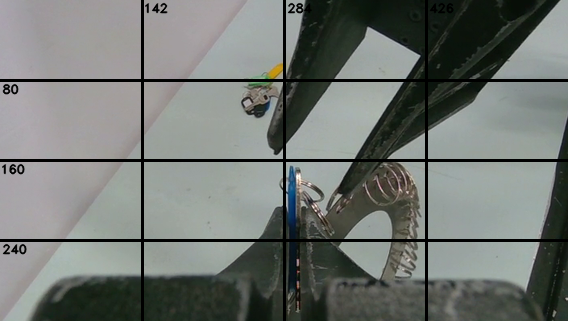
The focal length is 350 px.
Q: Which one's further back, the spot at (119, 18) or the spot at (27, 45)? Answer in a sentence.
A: Ranking the spot at (119, 18) and the spot at (27, 45) by depth, the farther comes out as the spot at (119, 18).
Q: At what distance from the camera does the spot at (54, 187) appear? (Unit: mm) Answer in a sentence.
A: From the viewpoint of this photo, the spot at (54, 187) is 631 mm away.
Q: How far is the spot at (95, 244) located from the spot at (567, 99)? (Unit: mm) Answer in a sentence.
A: A string stretched from the spot at (95, 244) to the spot at (567, 99) would measure 775 mm.
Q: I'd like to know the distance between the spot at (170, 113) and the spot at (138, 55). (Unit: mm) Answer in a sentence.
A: The actual distance between the spot at (170, 113) and the spot at (138, 55) is close to 125 mm.
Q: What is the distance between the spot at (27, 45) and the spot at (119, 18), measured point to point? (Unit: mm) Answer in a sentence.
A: The straight-line distance between the spot at (27, 45) and the spot at (119, 18) is 161 mm.
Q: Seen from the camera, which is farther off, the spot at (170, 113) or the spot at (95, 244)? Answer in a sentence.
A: Of the spot at (170, 113) and the spot at (95, 244), the camera is farther from the spot at (170, 113).
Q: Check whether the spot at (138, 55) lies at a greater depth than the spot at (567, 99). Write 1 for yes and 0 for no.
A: 1
